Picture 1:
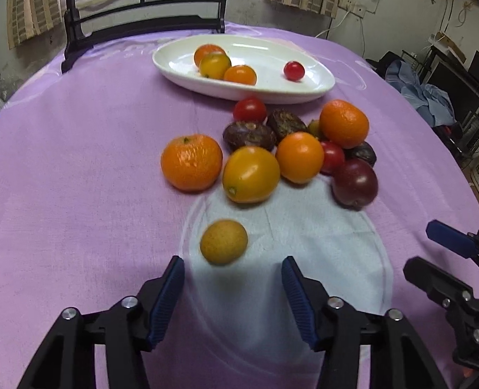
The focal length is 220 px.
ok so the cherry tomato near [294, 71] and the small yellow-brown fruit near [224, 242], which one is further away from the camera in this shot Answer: the cherry tomato
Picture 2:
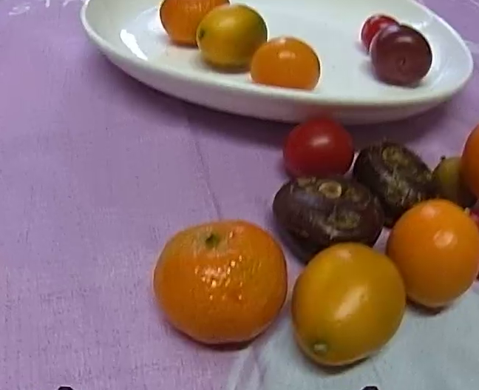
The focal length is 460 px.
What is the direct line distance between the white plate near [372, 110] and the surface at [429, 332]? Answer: The distance is about 4.0 in.
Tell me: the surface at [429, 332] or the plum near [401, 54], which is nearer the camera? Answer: Going with the surface at [429, 332].
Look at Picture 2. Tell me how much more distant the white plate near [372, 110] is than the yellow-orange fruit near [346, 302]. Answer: Something like 2.9 in.
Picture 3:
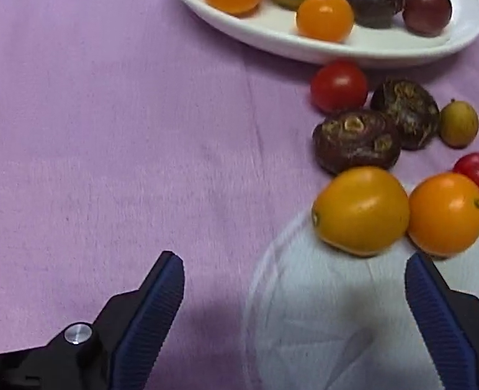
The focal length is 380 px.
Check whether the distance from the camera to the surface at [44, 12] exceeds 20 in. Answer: No
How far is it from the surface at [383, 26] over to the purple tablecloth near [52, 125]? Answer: Straight line: 9.1 in.
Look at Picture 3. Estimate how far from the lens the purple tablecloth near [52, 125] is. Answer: Maybe 7.9 in.
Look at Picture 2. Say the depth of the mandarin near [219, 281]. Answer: Close to 5.2 in.
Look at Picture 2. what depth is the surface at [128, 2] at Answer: Approximately 12.1 in.
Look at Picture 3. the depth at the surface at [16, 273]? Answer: 6.2 in.
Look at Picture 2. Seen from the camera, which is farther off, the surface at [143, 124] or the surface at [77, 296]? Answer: It would be the surface at [143, 124].
